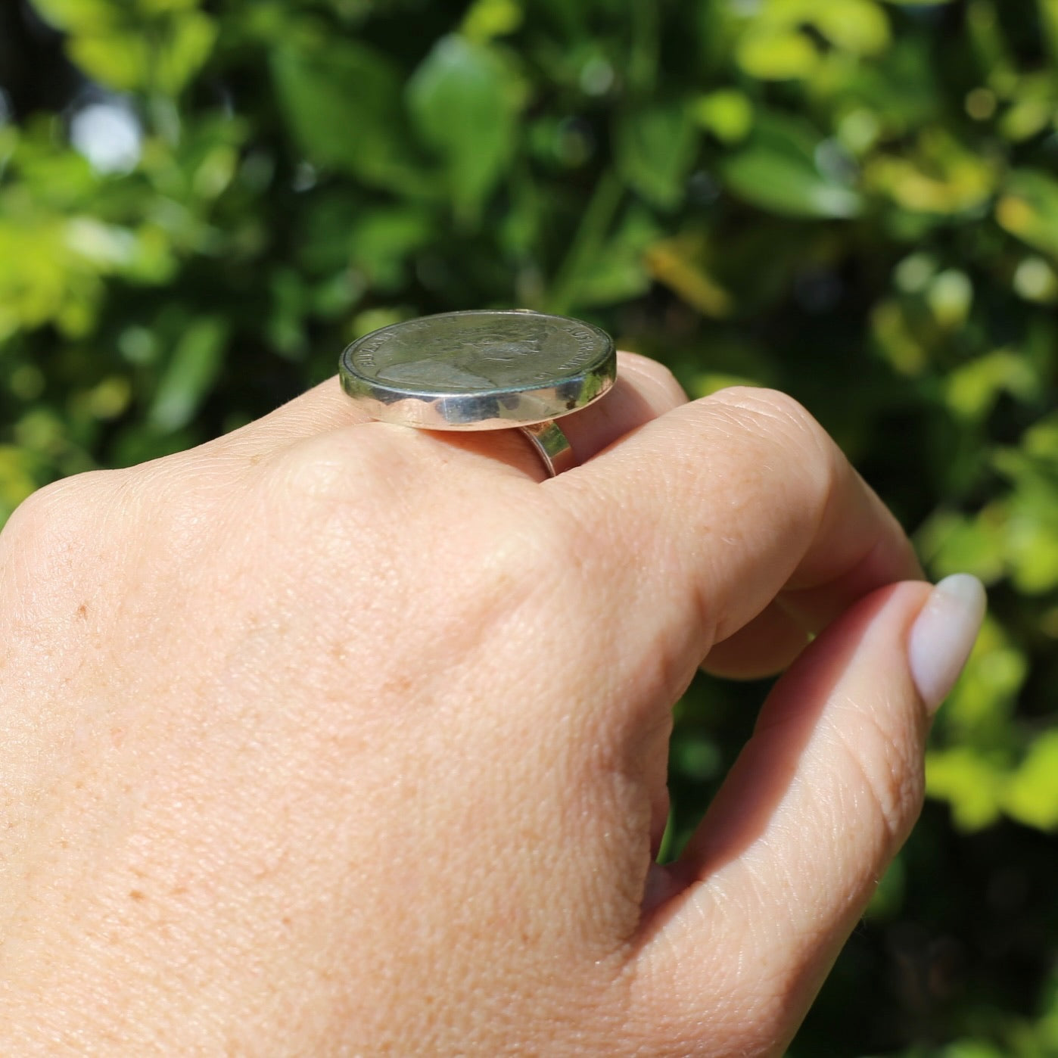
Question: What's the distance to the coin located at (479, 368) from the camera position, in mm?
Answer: Around 184mm.

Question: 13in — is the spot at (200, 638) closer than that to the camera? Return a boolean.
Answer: True

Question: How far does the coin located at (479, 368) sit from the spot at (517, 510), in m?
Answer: Around 0.020m.

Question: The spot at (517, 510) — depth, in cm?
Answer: Around 17.1cm.

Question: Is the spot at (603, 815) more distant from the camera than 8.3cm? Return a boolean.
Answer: True

